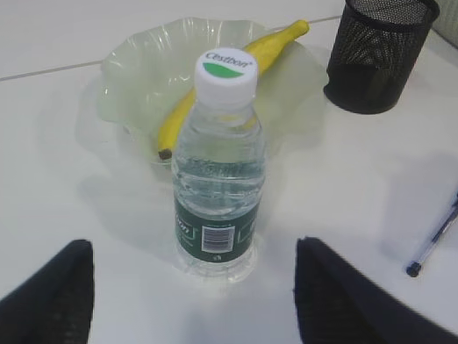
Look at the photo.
**Would the banana at x=267, y=48 need a longer hook than the bottle at x=218, y=156 to pull it in to the camera?**
Yes

**If a function returns true when its first argument is farther from the camera, does `check(the bottle at x=218, y=156, the banana at x=267, y=48)` return true?**
No

